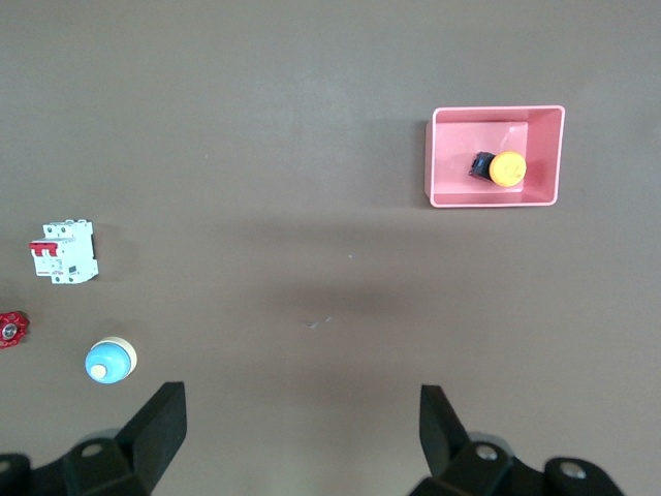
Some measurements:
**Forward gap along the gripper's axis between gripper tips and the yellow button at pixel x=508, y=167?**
The yellow button at pixel x=508, y=167 lies ahead of the gripper tips, along the gripper axis, by 28.5 cm.

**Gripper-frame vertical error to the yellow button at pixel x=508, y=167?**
To bring the jaws onto the yellow button at pixel x=508, y=167 vertically in the wrist view, the gripper should travel 11.7 cm up.

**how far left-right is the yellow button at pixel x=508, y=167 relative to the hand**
The arm's lateral step to align the jaws with the yellow button at pixel x=508, y=167 is 20.5 cm right.

